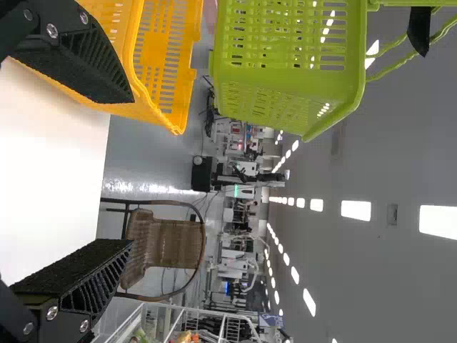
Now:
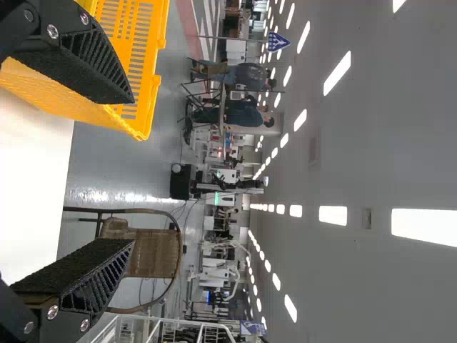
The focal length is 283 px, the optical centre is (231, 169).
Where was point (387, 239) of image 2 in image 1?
[414, 236]
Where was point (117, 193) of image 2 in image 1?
[141, 184]
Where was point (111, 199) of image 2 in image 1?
[136, 190]
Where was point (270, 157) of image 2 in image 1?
[290, 150]
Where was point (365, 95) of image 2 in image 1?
[393, 86]
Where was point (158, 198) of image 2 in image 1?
[179, 189]
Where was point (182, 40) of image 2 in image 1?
[204, 32]
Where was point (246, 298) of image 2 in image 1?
[264, 290]
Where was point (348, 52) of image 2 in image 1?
[376, 41]
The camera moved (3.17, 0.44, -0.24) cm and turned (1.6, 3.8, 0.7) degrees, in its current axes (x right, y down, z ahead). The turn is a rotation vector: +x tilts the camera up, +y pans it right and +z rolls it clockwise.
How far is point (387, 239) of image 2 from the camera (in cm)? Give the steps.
In image 1: (414, 236)
Lens distortion: small
Without the rotation = (414, 236) rotated by (-1.6, -3.8, -0.7) degrees = (390, 240)
Shift in x = 390 - 387 = 3 px, too small to triangulate
Depth by eye ≈ 300.4 cm
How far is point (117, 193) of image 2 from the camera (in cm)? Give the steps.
In image 1: (141, 184)
Lens distortion: small
Without the rotation = (141, 184) rotated by (-1.6, -3.8, -0.7) degrees = (120, 194)
Shift in x = 120 - 117 = 3 px, too small to triangulate
Depth by eye ≈ 256.1 cm
